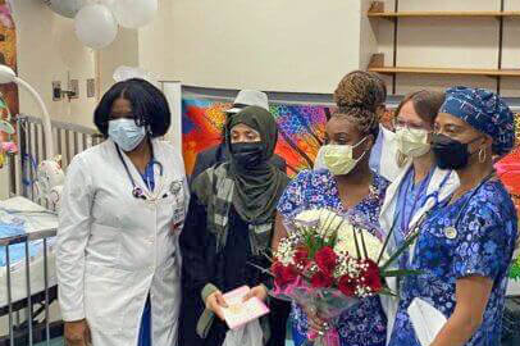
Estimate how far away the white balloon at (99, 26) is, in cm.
425.4
